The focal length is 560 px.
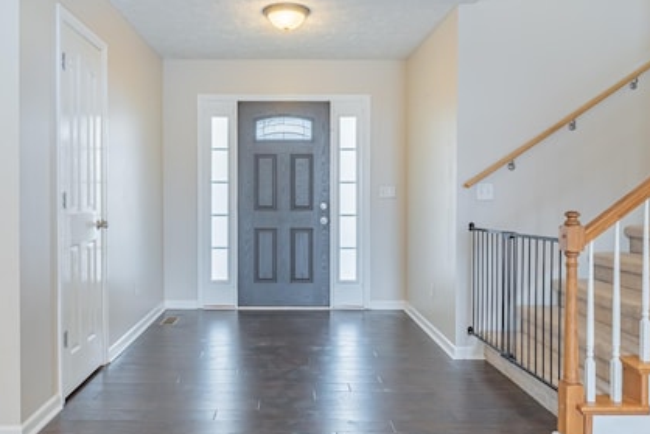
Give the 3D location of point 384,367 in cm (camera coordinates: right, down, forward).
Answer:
(38, 98, 369)

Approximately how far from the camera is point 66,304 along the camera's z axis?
9.75 ft

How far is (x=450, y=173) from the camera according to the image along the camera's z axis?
4106mm

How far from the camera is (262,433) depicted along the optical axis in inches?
103

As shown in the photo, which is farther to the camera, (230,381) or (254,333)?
(254,333)

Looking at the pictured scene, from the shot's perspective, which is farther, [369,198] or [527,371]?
[369,198]

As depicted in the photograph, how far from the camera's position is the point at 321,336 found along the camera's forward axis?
448 cm

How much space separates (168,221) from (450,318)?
2.85m

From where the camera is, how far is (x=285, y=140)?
5524mm

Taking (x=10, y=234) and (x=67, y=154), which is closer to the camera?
(x=10, y=234)

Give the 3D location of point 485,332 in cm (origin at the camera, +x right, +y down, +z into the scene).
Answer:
(107, 77, 385)

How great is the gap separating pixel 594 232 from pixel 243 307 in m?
3.66

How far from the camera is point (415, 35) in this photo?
4.60 meters

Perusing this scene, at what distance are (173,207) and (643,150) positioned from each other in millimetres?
3966

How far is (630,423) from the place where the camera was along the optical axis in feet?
8.51

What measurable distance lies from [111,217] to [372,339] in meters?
2.18

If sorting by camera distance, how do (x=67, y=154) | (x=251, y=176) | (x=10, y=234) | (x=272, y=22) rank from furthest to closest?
(x=251, y=176)
(x=272, y=22)
(x=67, y=154)
(x=10, y=234)

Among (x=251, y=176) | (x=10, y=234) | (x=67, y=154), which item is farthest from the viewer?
(x=251, y=176)

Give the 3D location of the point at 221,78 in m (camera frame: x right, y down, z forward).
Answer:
(-1.02, -1.36, 5.38)

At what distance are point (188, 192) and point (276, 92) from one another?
1.30 meters

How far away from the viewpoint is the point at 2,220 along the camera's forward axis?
2.38m

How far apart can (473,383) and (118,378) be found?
7.03 ft

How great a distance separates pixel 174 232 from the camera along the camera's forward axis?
544cm
